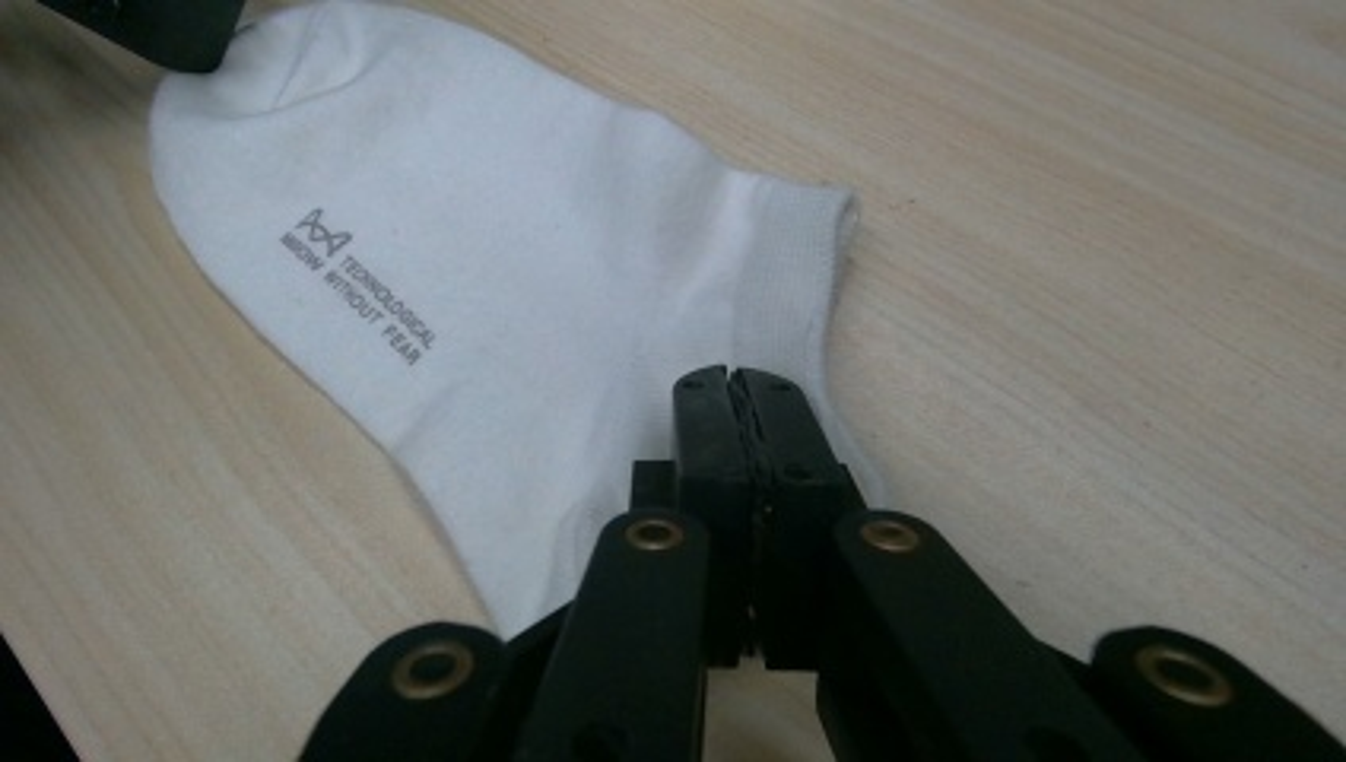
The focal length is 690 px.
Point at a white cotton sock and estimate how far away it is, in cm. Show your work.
Pixel: (493, 249)
Opposite edges: (358, 423), (699, 143)
Apparent size = √((699 − 358)² + (423 − 143)²) = 441 px
True size ≈ 8.6 cm
Depth = focal length × true size / apparent size = 690 × 8.6 / 441 = 13.5 cm
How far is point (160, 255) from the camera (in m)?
0.151
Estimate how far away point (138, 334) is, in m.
0.144
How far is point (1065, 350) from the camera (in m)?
0.120
